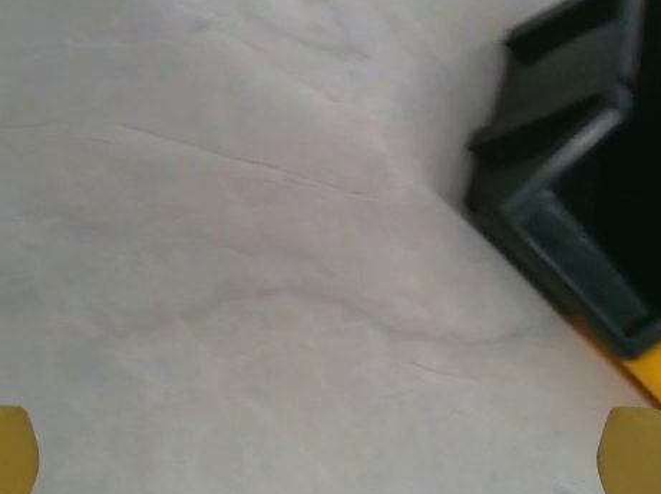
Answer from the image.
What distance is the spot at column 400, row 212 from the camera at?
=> Around 9.5 inches
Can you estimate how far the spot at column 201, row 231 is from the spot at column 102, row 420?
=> Around 2.5 inches
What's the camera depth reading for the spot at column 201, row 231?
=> Around 7.1 inches
